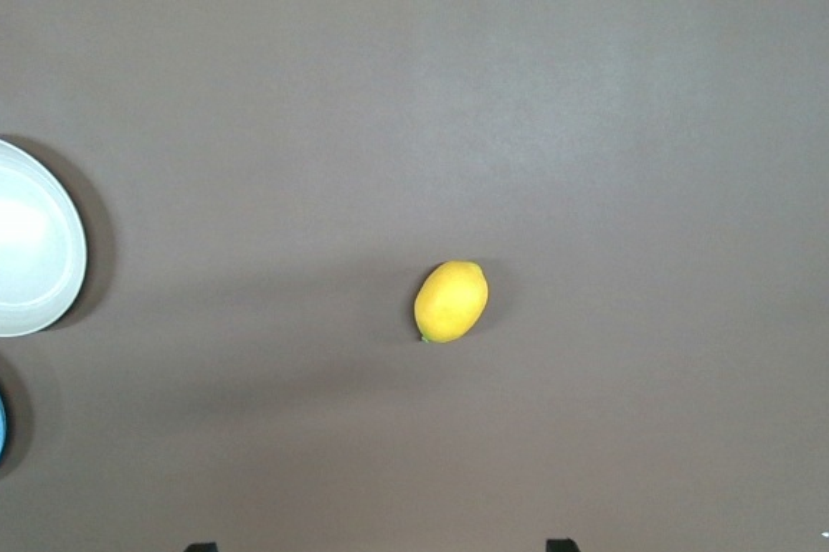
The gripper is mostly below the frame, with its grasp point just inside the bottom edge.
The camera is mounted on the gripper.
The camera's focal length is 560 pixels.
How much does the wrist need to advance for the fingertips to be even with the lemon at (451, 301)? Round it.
37 cm
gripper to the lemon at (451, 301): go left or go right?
Right
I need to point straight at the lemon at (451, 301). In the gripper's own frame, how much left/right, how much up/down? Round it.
4 cm to the right, then 6 cm up
